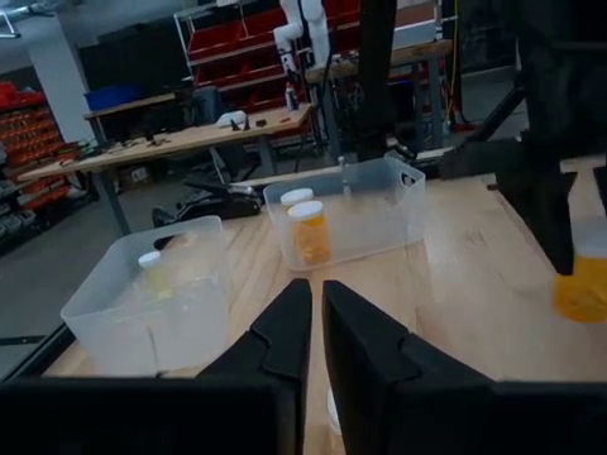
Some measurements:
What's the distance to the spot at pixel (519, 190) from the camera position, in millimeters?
Around 278 mm
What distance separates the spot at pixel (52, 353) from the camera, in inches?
Around 17.7 in
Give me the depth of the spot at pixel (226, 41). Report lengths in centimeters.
Around 365.4 cm
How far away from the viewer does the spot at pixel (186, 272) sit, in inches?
Around 22.8 in
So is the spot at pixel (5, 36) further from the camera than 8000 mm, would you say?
No
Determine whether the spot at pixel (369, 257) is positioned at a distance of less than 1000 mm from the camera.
Yes
